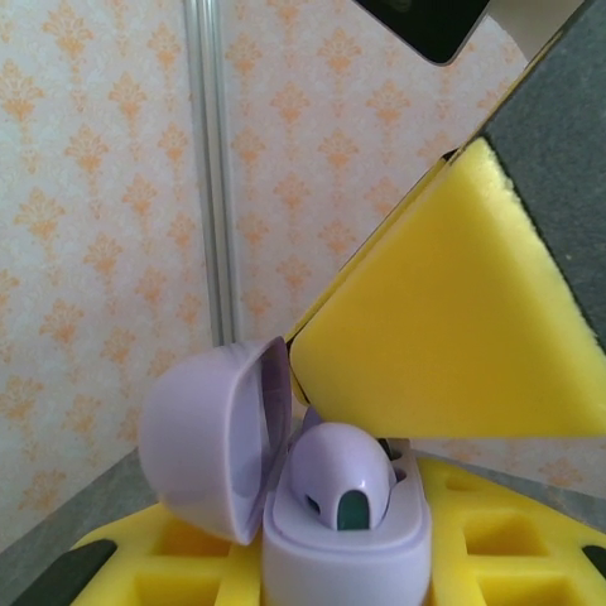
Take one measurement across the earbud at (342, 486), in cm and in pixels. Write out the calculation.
True size ~ 1.2 cm
Edges: (342, 424), (342, 529)
Apparent size = 529 - 424 = 105 px
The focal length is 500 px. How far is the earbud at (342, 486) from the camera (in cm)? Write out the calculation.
Depth = focal length * true size / apparent size = 500 * 1.2 / 105 = 5.7 cm
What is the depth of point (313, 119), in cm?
67.5
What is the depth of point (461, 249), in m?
0.052
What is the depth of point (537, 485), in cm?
64.3
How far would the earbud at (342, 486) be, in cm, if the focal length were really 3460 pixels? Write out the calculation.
Depth = focal length * true size / apparent size = 3460 * 1.2 / 105 = 39.5 cm
